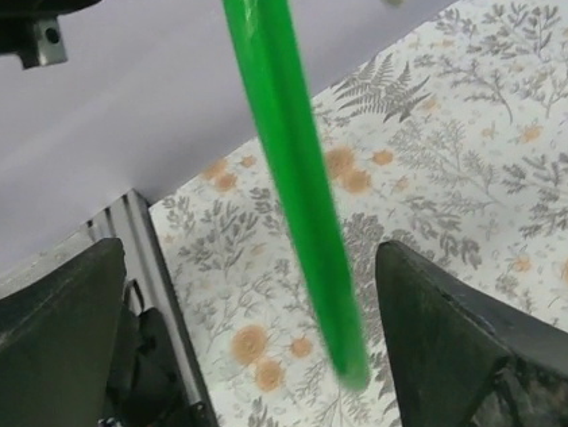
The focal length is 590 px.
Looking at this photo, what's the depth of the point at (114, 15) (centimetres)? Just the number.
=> 62.5
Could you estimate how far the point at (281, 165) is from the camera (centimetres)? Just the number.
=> 11.8
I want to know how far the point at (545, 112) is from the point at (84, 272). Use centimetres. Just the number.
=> 55.9
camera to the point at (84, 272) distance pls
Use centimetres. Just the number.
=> 11.7
